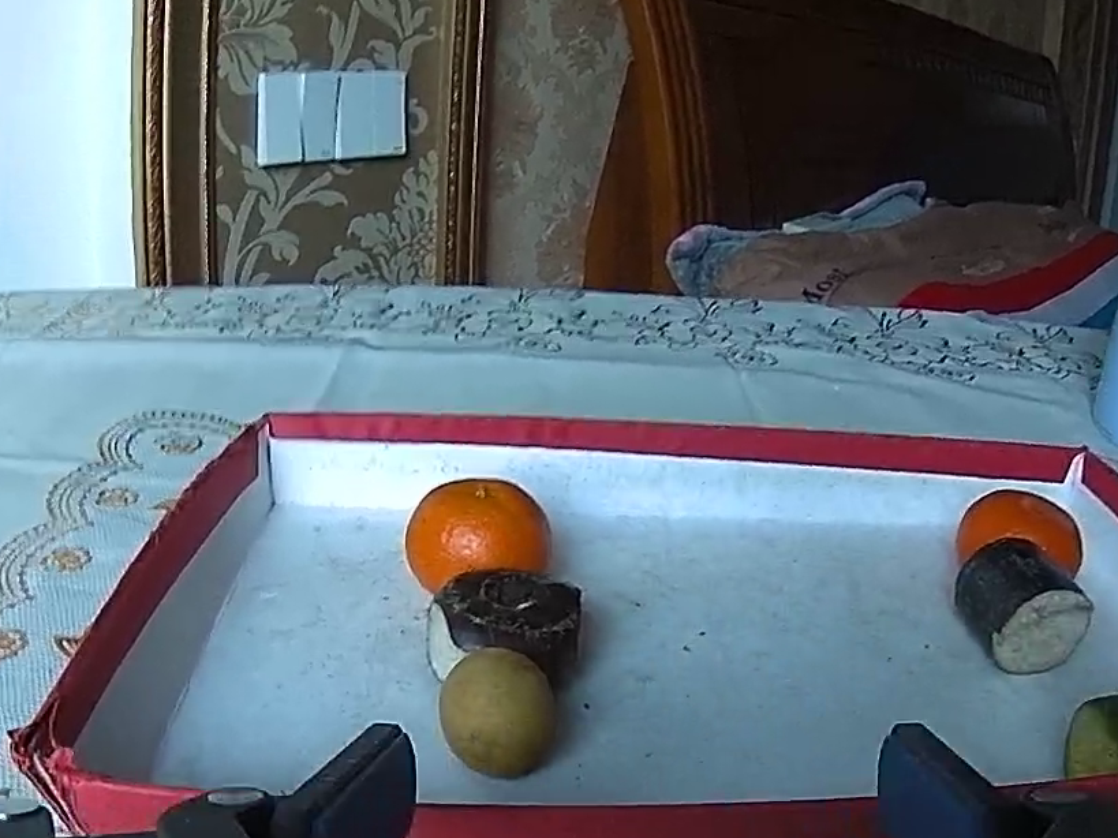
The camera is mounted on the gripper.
**How much jaw opening does the tan round fruit near (496,700) require in cm?**
Approximately 2.7 centimetres.

**Range to the tan round fruit near (496,700) in cm?**
Approximately 22.8 centimetres.

